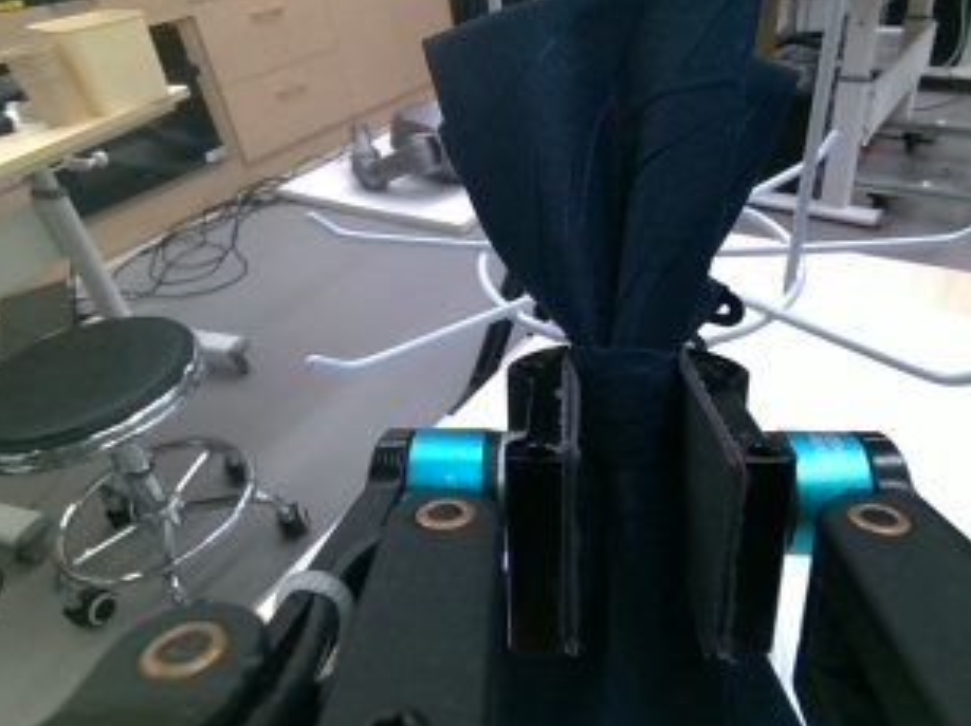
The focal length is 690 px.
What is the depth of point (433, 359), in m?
1.650
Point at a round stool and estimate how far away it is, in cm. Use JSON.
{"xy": [61, 407], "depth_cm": 89.9}
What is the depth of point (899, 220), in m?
1.995
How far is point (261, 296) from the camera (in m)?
1.974
